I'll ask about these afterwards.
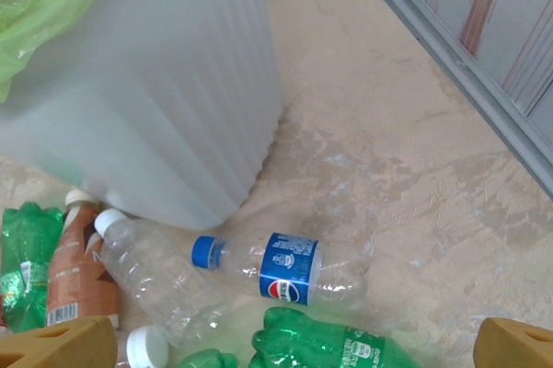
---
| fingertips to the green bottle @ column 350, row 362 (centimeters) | 18.9 |
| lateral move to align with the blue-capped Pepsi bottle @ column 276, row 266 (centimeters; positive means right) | -1.6 |
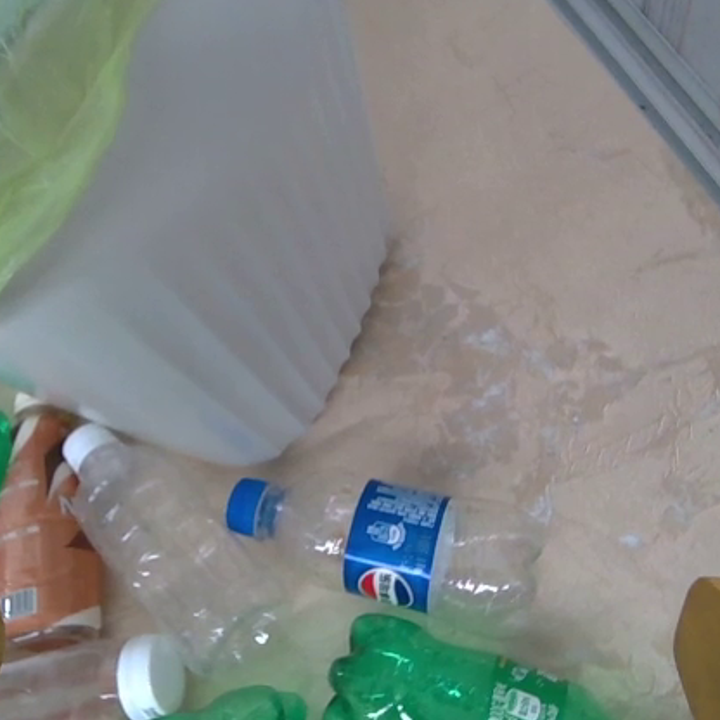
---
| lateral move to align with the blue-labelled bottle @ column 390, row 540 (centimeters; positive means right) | +2.4 |
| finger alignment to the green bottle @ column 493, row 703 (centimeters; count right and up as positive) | +6.4, -18.0 |
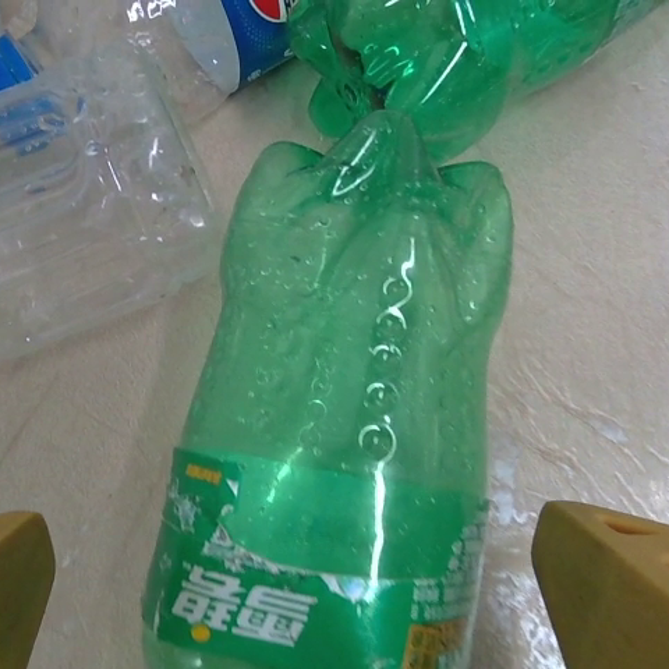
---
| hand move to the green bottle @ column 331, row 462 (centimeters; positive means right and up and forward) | +0.7, +1.4, +0.1 |
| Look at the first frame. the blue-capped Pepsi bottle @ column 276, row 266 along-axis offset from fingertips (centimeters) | 17.5 |
